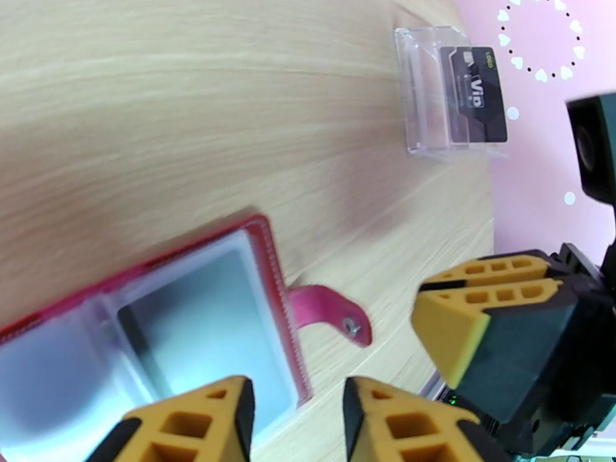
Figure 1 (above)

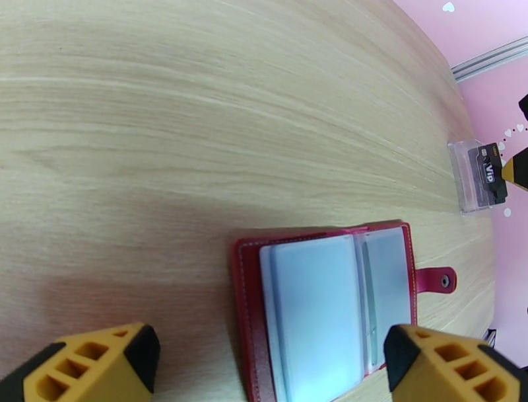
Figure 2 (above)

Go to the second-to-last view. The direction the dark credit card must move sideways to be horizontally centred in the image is left.
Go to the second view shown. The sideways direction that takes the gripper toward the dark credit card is right.
